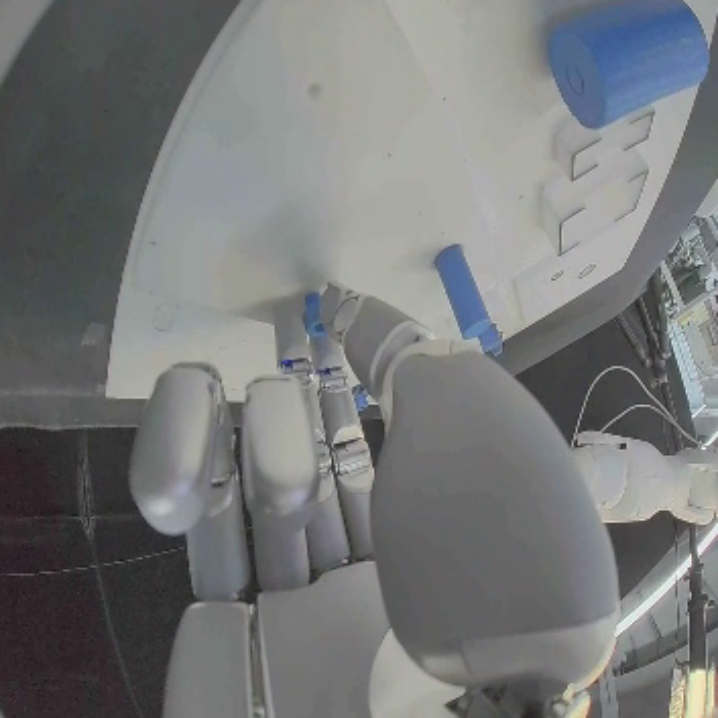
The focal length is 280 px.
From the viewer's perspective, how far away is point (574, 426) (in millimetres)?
575

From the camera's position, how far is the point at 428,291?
182mm

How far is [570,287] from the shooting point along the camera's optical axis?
247 millimetres

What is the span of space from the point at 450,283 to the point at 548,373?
0.678 metres

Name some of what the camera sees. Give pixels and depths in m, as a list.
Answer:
- small blue peg [466, 302]: 0.126 m

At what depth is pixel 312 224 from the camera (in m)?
0.111

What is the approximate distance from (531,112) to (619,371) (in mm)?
775

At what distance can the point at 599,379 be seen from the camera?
21.82 inches

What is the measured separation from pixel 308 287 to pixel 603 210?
7.16 inches

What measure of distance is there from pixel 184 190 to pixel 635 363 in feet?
2.995

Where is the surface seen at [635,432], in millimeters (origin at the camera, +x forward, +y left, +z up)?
(483, -740, -140)

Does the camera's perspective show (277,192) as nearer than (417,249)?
Yes

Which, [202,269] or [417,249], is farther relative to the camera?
[417,249]

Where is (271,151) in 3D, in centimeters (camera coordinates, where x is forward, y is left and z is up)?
(8.1, 3.0, 5.5)

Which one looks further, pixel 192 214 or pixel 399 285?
pixel 399 285

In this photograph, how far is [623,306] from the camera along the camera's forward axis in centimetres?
46.5

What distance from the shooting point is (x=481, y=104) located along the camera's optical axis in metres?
0.082

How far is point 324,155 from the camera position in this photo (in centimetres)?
8.8
